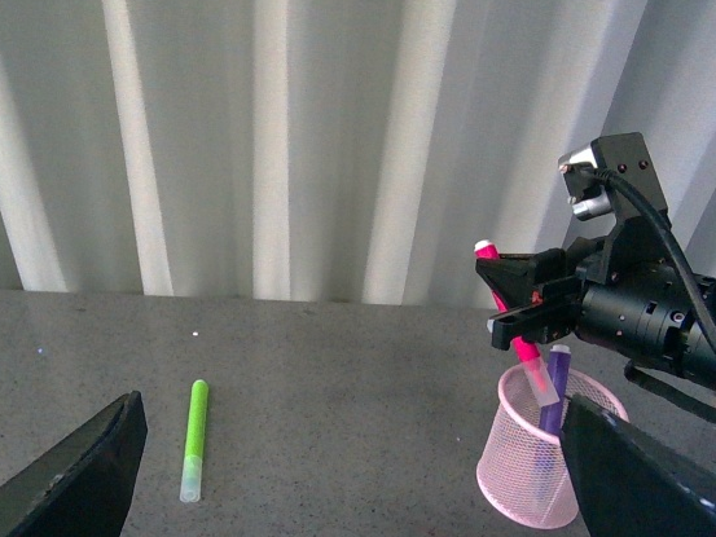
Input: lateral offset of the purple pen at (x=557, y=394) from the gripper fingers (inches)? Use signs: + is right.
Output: 7.3
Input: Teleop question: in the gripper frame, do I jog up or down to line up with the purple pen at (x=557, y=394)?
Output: down
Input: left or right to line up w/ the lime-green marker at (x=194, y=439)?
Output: left
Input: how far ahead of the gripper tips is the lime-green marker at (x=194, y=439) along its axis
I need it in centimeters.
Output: 25.5
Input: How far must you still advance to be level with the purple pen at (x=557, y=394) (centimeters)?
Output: 22.5
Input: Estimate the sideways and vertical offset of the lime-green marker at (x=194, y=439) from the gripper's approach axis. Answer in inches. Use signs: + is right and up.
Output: [-4.0, -10.1]
